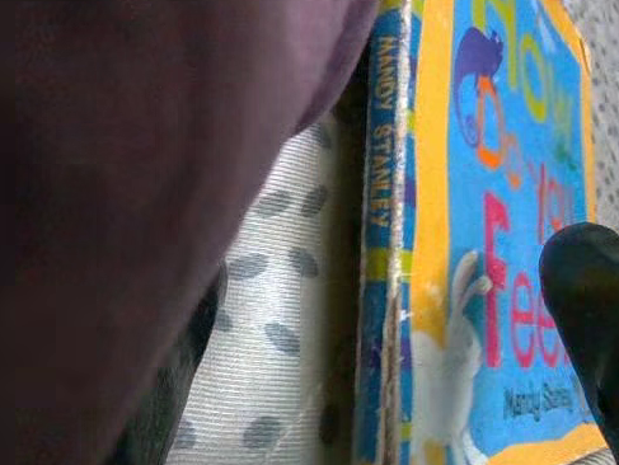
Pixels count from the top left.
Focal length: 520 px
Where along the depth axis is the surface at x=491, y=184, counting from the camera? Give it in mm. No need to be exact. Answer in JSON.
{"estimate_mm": 141}
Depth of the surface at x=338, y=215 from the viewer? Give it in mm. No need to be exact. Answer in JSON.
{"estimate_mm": 117}
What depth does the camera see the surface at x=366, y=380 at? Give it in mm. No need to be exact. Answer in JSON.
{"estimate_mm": 94}
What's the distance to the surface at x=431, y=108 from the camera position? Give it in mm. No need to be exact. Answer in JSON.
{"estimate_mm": 117}
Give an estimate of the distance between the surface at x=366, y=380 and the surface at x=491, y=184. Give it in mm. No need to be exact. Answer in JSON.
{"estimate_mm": 74}
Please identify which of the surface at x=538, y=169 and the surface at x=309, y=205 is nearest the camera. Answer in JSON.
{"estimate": "surface at x=309, y=205"}
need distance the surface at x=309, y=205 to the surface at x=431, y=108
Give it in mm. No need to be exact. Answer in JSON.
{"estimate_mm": 36}
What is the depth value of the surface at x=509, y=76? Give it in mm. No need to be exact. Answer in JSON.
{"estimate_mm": 161}
